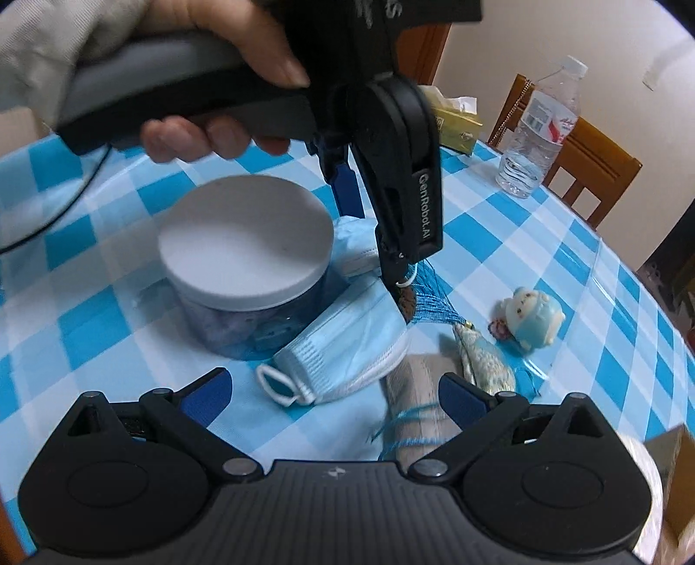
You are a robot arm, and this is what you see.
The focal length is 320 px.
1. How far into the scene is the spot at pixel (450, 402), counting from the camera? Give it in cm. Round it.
12 centimetres
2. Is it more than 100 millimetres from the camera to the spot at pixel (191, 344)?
yes
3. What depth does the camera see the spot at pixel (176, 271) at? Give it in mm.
144 millimetres
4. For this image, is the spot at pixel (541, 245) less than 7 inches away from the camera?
no
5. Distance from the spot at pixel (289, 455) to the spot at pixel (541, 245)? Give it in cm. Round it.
36 centimetres
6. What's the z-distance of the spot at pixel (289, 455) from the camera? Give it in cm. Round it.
17 centimetres
